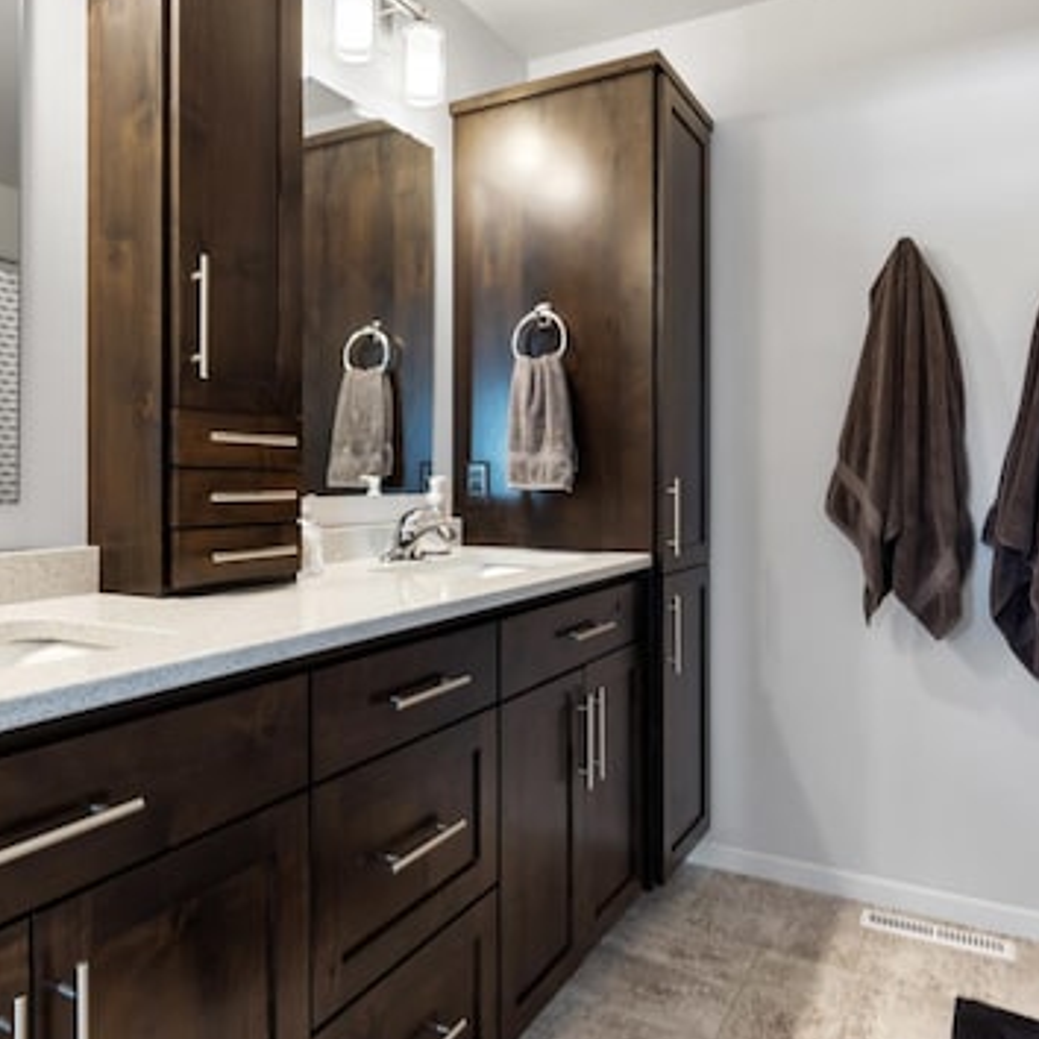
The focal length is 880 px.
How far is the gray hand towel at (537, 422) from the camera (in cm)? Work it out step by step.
Opposite edges: (543, 354), (542, 492)
Real size ≈ 36.1 cm
Size in pixels = √((543 - 542)² + (492 - 354)²) = 138 px
Distance = focal length × real size / size in pixels = 880 × 36.1 / 138 = 230.2 cm
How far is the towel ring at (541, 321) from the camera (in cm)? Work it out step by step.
Opposite edges: (509, 337), (569, 337)
Real size ≈ 16.1 cm
Size in pixels = 569 - 509 = 60 px
Distance = focal length × real size / size in pixels = 880 × 16.1 / 60 = 236.1 cm
